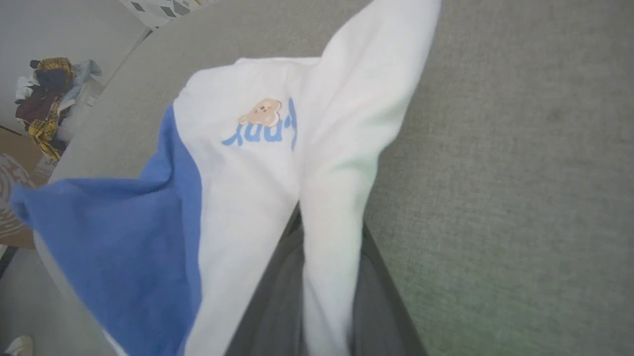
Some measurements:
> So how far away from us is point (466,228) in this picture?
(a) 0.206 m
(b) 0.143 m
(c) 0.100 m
c
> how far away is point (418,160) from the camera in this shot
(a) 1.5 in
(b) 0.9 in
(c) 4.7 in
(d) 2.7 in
c
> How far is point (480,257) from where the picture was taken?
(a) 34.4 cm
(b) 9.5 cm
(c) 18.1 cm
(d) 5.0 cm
b
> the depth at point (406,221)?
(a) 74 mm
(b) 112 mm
b
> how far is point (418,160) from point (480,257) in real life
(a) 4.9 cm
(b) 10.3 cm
a
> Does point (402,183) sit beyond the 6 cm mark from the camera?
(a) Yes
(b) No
a
